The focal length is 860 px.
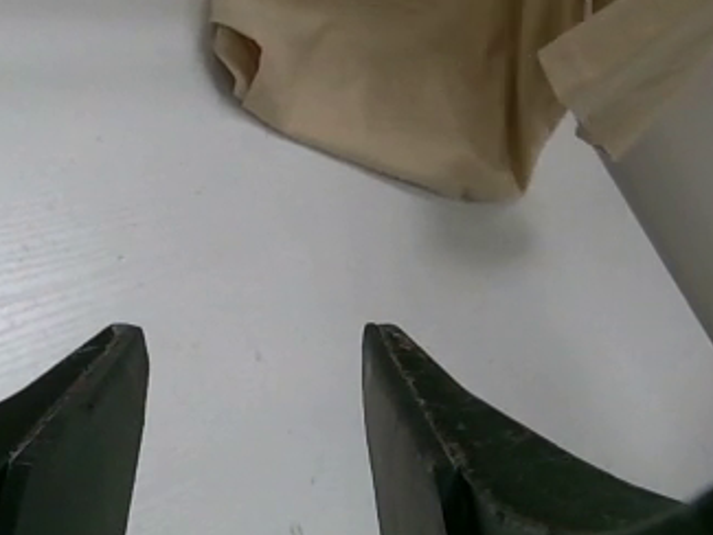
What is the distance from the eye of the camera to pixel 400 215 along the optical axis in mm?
540

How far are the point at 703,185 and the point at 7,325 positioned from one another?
0.619 meters

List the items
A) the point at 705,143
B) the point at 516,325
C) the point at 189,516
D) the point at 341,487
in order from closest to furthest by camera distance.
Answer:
the point at 189,516
the point at 341,487
the point at 516,325
the point at 705,143

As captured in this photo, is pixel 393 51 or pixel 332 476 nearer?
pixel 332 476

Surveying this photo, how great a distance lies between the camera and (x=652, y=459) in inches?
23.69

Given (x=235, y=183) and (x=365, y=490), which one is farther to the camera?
(x=235, y=183)

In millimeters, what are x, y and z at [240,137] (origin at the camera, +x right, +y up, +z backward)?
(-66, 73, -477)

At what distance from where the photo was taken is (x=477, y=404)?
106 millimetres

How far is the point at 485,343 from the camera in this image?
539mm

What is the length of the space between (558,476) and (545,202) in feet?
1.951

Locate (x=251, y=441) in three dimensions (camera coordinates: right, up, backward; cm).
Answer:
(-4.9, -8.0, -39.3)

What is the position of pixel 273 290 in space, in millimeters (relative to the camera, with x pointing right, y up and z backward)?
(-44, -12, -443)

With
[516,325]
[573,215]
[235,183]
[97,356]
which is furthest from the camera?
[573,215]

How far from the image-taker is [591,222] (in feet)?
2.280

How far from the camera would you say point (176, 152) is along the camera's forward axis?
44.0 cm

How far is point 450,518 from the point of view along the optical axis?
0.250 ft

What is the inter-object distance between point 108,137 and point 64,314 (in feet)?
0.335

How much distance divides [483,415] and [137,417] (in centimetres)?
6.5

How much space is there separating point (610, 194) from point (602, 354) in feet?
0.571

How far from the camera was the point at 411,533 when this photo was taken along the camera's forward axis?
9.8cm

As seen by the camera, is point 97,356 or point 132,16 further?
point 132,16

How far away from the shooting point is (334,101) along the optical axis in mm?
535

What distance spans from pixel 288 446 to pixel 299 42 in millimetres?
250
